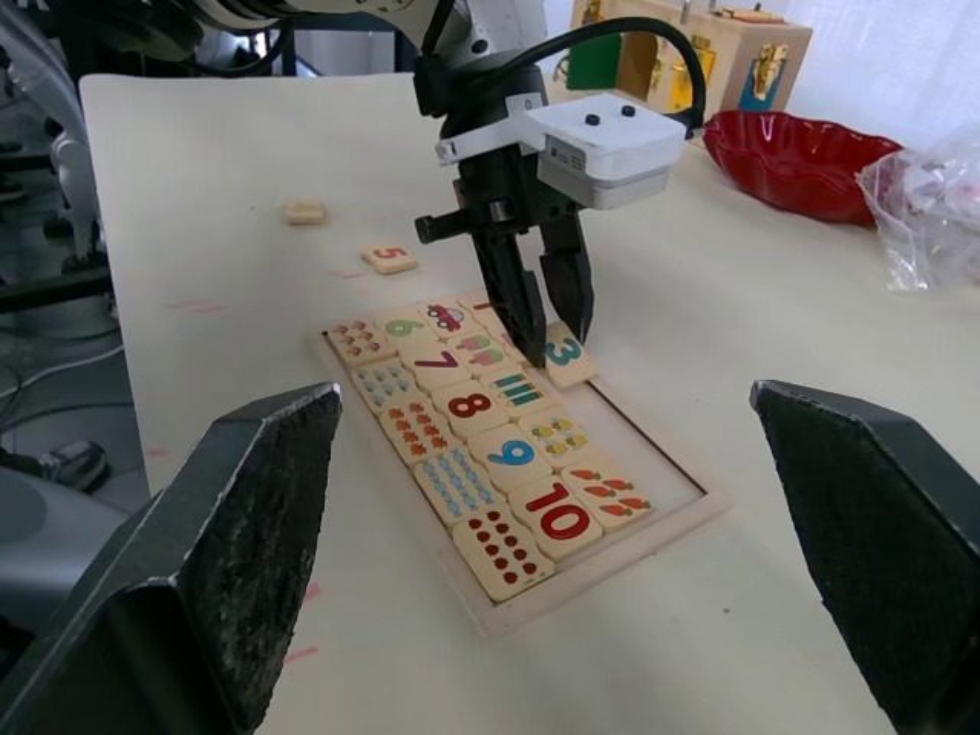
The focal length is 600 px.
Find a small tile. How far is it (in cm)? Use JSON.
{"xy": [495, 544], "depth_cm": 23.4}
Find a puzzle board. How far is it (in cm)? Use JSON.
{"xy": [532, 486], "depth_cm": 25.8}
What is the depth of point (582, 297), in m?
0.331
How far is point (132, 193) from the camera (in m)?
0.459
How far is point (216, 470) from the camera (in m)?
0.067
